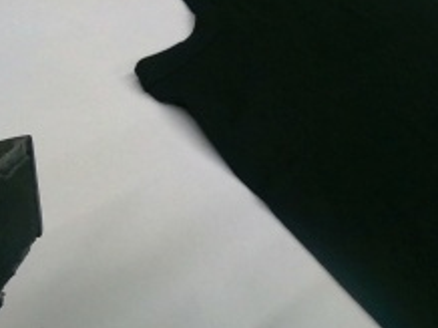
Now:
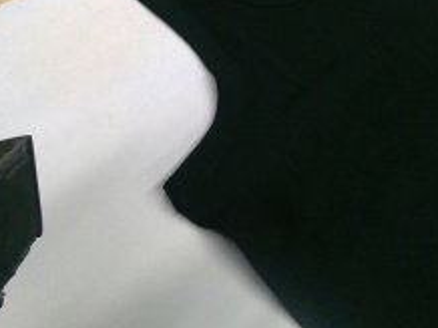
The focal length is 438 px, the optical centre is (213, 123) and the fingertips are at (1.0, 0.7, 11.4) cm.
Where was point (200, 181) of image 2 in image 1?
[167, 70]
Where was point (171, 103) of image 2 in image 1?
[155, 25]
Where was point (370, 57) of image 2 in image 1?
[335, 17]
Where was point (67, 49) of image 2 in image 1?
out of view
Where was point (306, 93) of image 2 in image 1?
[273, 31]
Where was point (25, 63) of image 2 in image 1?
out of view
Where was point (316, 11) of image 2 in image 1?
out of view
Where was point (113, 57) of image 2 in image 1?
out of view
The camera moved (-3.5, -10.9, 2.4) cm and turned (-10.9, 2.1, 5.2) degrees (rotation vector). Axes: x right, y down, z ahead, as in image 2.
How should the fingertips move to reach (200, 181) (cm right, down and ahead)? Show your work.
Match in image 1: (167, 70)
Lens distortion: small
With the camera's turn undone = (167, 70) rotated by (10.9, -2.1, -5.2) degrees = (140, -13)
Parallax in y = -13 - 181 = -194 px
Pixels from centre = -13 - 123 = -136 px
Depth = (focal length · move down - pixels from centre · move ahead) / parallax = (438 · (-10.9) - (-136) · 2.4) / (-194) = (-4774.2 - (-326.4)) / (-194) = -4447.8 / (-194) = 22.9 cm
Right of the camera = (x - centre x) · depth / focal length = (200 - 213) · 22.9 / 438 = -0.7 cm
Down from the camera = (y - centre y) · depth / focal length = (181 - 123) · 22.9 / 438 = 3.0 cm
From the fingertips = (right, down, depth) - fingertips = (-0.7, 3.0, 22.9) - (1.0, 0.7, 11.4) = (-1.7, 2.3, 11.5) cm
Between the fingers? no
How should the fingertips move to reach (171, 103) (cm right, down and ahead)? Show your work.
Match in image 1: (155, 25)
Lens distortion: small
With the camera's turn undone = (155, 25) rotated by (10.9, -2.1, -5.2) degrees = (121, -61)
Parallax in y = -61 - 103 = -164 px
Pixels from centre = -61 - 123 = -184 px
Depth = (focal length · move down - pixels from centre · move ahead) / parallax = (438 · (-10.9) - (-184) · 2.4) / (-164) = (-4774.2 - (-441.6)) / (-164) = -4332.6 / (-164) = 26.4 cm
Right of the camera = (x - centre x) · depth / focal length = (171 - 213) · 26.4 / 438 = -2.5 cm
Down from the camera = (y - centre y) · depth / focal length = (103 - 123) · 26.4 / 438 = -1.2 cm
From the fingertips = (right, down, depth) - fingertips = (-2.5, -1.2, 26.4) - (1.0, 0.7, 11.4) = (-3.5, -1.9, 15.0) cm
Between the fingers? no
